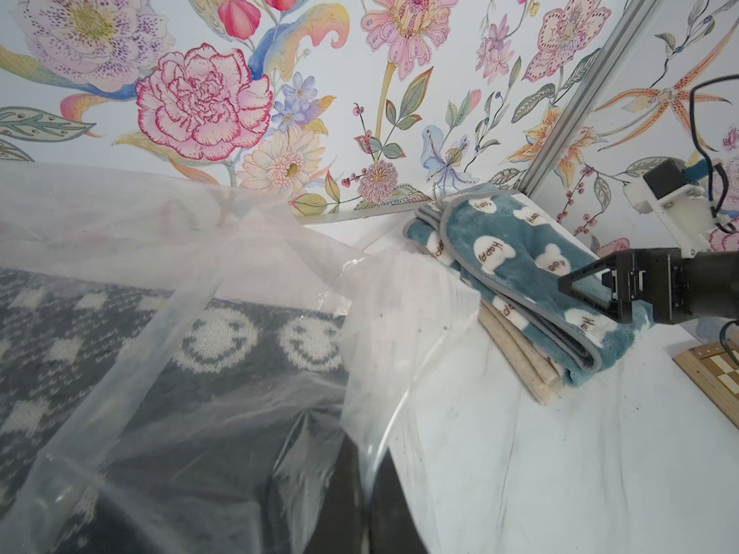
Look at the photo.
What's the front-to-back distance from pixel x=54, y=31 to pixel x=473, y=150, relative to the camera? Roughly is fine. 386 millimetres
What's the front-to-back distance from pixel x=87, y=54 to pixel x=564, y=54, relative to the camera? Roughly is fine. 290 millimetres
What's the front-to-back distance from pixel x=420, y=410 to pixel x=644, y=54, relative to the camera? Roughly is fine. 237 millimetres
